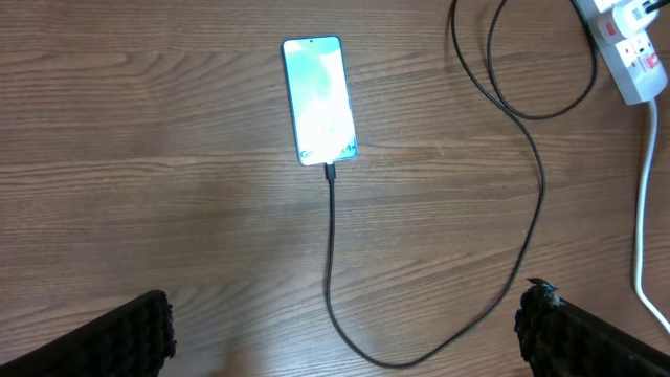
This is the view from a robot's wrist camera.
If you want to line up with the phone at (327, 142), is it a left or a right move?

left

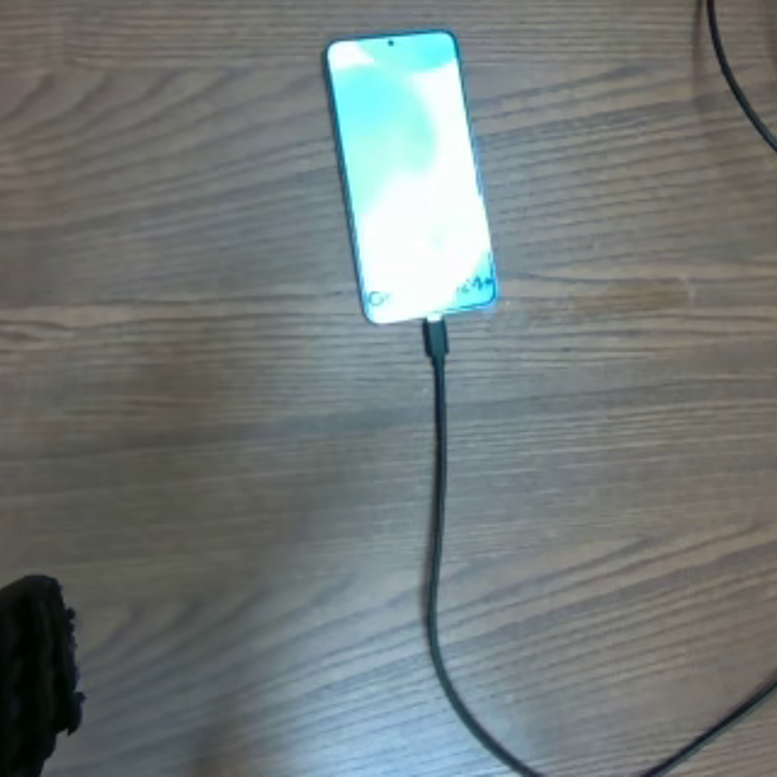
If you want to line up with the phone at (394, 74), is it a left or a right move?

left

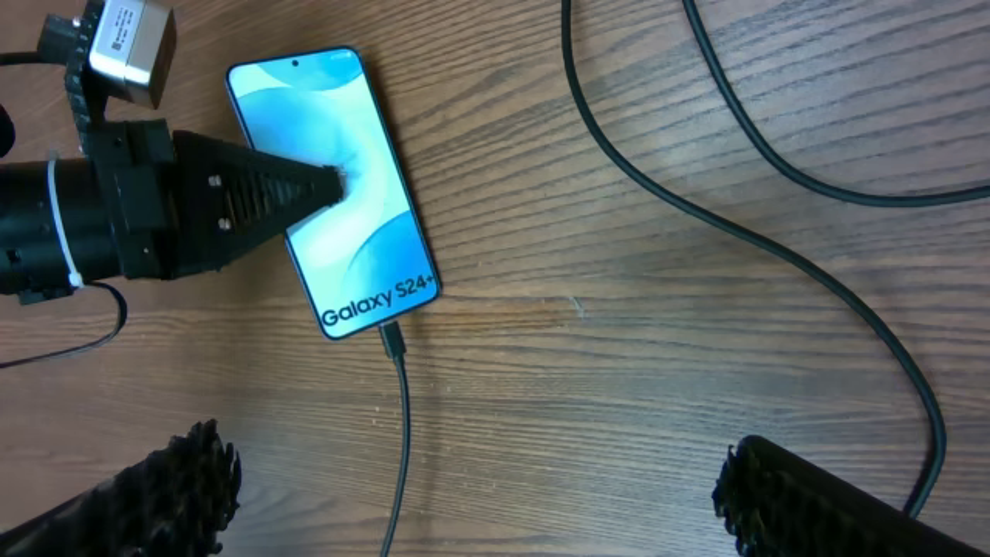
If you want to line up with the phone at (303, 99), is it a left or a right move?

left

